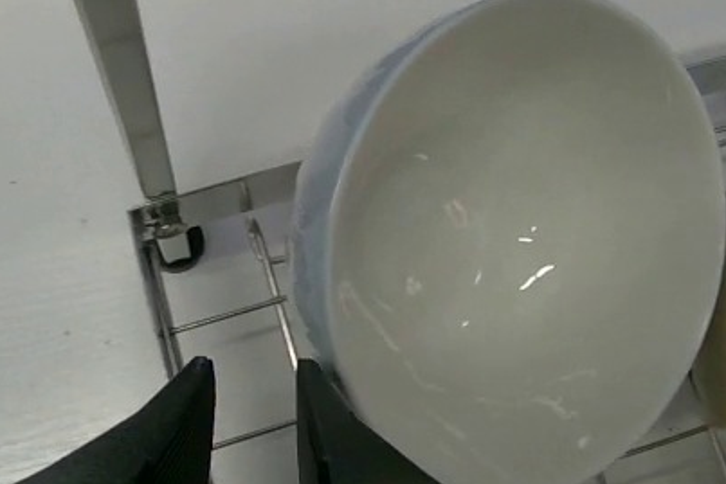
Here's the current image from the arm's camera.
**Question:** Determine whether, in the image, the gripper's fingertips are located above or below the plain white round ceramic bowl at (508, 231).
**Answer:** Below.

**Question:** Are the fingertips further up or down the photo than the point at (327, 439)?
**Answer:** Up.

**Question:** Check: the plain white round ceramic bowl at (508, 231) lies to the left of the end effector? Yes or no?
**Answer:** No.

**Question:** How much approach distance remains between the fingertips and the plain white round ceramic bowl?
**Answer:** About 2.4 inches.

